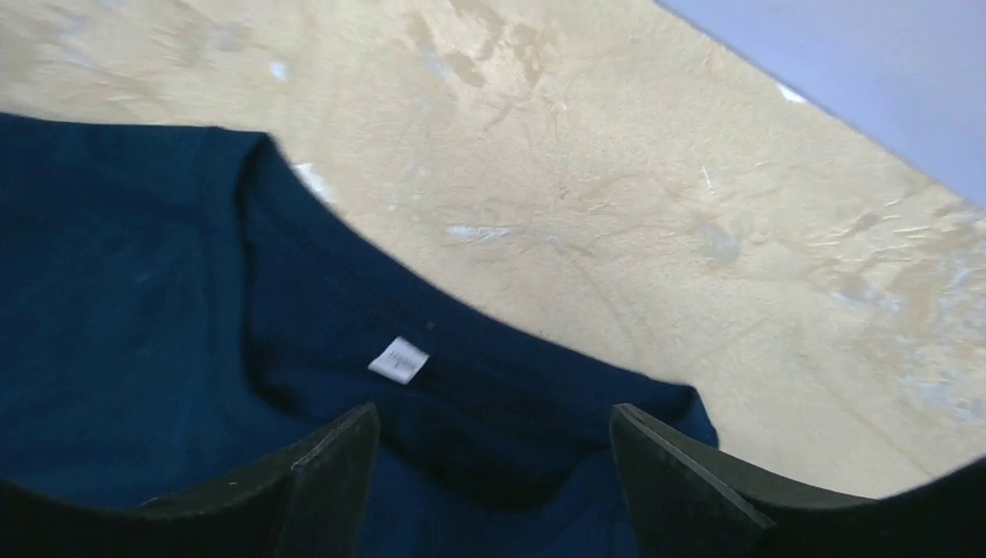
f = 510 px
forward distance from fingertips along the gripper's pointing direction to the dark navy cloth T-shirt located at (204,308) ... 50 millimeters
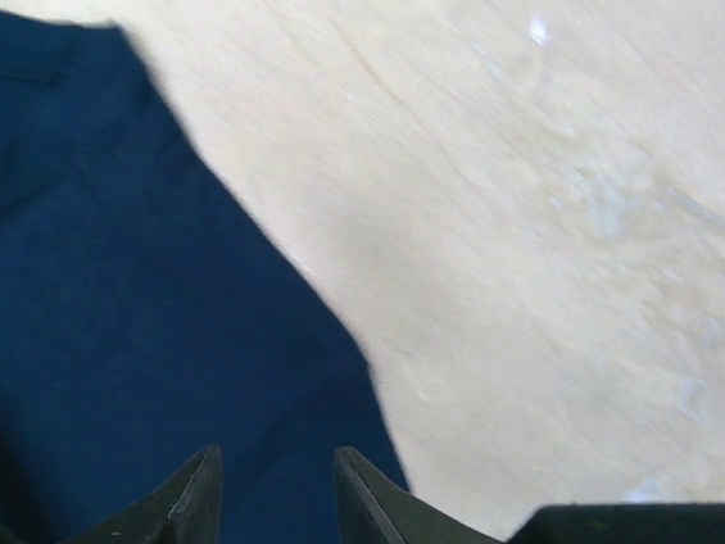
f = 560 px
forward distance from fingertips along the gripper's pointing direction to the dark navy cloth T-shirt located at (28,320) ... 72 millimeters
